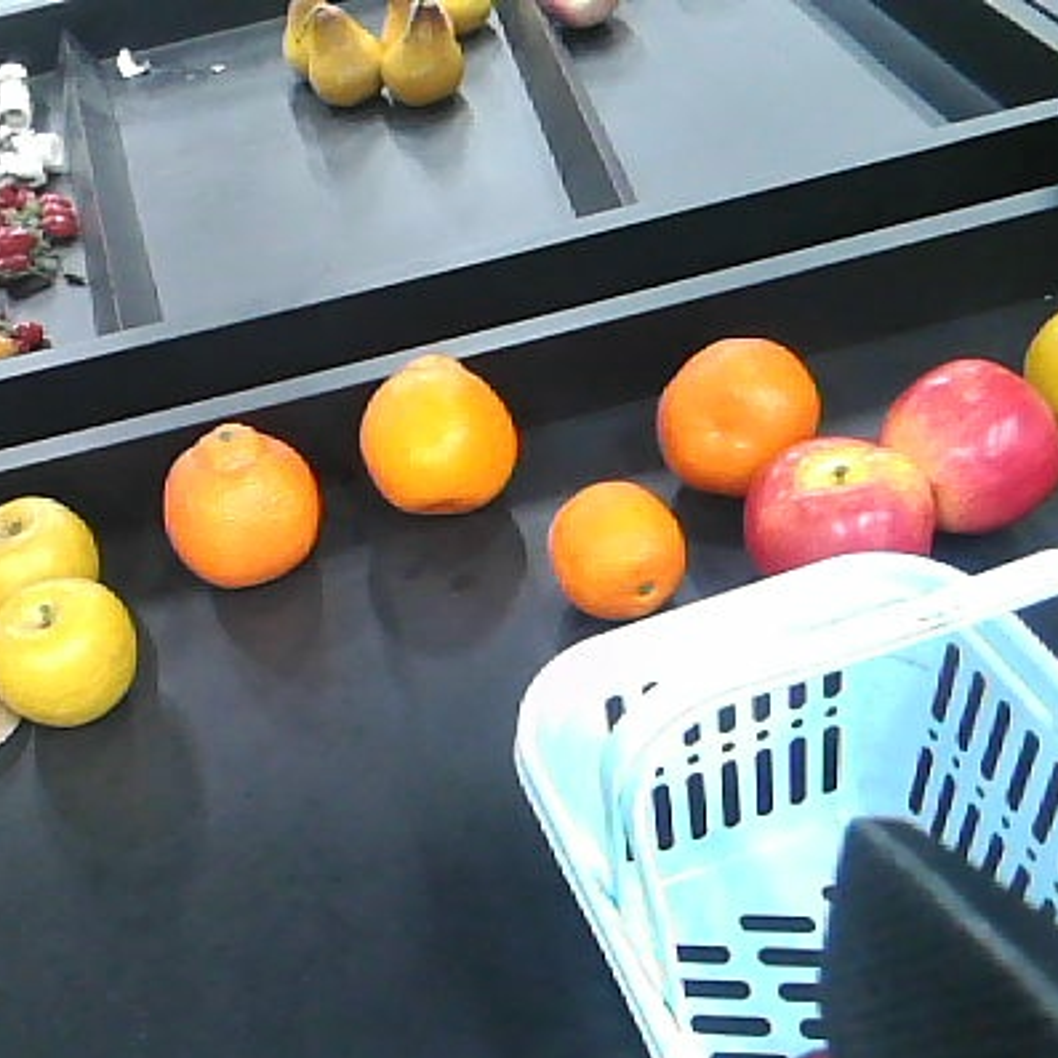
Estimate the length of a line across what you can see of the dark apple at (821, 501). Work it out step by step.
Real size ~ 9.2 cm
Endpoints: (744, 512), (932, 487)
Size in the image = sqrt((932 - 744)**2 + (512 - 487)**2) = 190 px
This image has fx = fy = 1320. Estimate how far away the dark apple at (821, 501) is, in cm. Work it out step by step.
Distance from the camera = focal length * real size / size in the image = 1320 * 9.2 / 190 = 63.9 cm
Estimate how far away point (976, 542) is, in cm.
72.7
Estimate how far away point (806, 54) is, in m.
1.18
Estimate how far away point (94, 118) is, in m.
1.24
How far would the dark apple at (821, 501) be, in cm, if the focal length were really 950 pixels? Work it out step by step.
Distance from the camera = focal length * real size / size in the image = 950 * 9.2 / 190 = 46.0 cm
